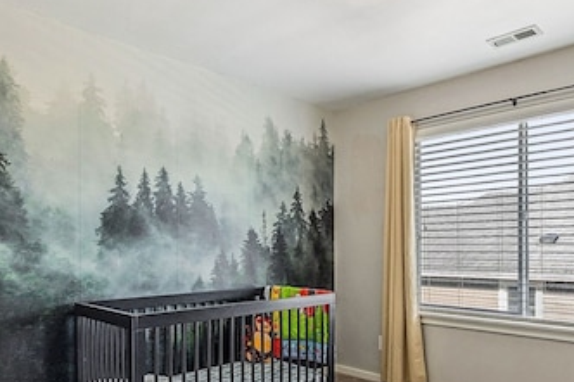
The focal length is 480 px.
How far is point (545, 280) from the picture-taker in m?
2.86

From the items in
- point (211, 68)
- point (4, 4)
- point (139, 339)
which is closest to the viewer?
point (139, 339)

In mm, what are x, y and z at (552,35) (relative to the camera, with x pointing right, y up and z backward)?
(1472, 846, -2701)

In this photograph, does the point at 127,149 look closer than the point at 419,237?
Yes

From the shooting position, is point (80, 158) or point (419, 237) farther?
point (419, 237)

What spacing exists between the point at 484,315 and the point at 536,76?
1544 mm

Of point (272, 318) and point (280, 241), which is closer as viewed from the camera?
point (272, 318)

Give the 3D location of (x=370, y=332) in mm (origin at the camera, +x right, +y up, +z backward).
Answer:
(682, -1151, -3757)

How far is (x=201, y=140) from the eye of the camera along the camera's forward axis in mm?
3286

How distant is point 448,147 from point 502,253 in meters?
0.85

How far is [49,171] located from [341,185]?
2.27 metres

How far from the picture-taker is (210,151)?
333cm

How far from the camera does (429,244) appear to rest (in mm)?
3509

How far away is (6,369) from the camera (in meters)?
2.34

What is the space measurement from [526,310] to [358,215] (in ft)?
4.92

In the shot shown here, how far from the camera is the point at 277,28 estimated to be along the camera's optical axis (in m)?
2.75

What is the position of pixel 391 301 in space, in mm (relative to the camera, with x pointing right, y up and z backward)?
(782, -829, -3475)

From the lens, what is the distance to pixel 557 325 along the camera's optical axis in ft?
8.94

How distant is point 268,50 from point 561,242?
211 cm

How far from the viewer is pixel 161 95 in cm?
312

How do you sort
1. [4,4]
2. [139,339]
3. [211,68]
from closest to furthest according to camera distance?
[139,339], [4,4], [211,68]

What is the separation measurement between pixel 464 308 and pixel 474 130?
48.5 inches

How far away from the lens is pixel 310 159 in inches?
158
